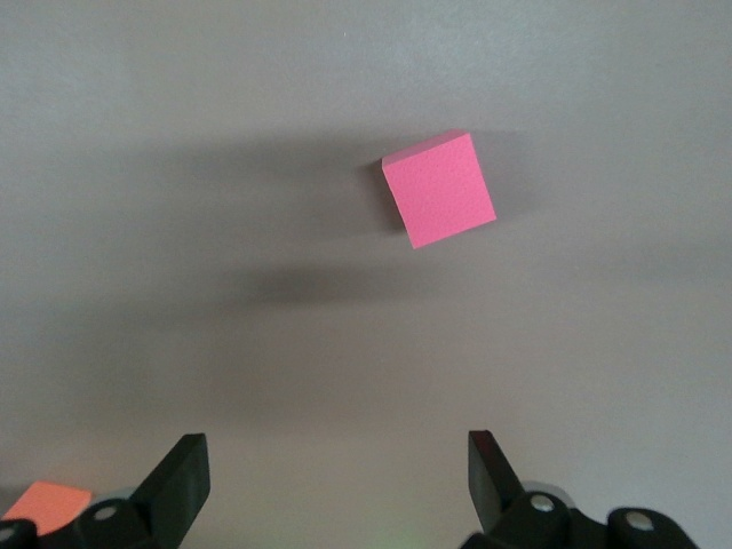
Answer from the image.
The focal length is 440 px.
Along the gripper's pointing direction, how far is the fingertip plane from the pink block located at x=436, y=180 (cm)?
around 14.2 cm
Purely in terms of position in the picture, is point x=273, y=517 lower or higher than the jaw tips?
lower
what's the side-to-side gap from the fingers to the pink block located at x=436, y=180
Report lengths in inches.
2.2 in right
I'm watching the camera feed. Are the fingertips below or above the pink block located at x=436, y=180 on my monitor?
below
